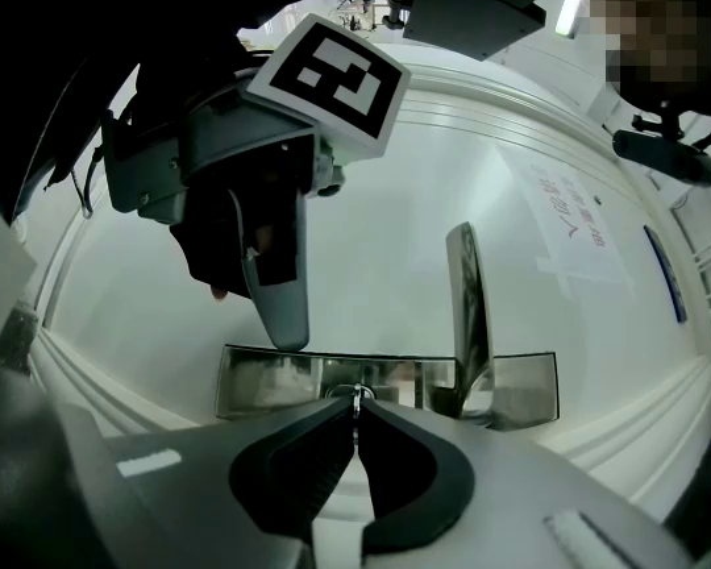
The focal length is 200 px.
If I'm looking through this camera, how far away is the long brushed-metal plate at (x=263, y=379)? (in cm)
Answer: 15.3 centimetres
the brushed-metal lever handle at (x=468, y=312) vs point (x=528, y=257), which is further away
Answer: point (x=528, y=257)
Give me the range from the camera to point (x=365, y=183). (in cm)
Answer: 25.5 centimetres
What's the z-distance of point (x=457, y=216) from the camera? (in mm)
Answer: 224 millimetres
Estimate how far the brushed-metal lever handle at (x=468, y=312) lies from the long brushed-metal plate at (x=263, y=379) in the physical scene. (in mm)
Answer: 169 millimetres
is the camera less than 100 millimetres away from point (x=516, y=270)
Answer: no
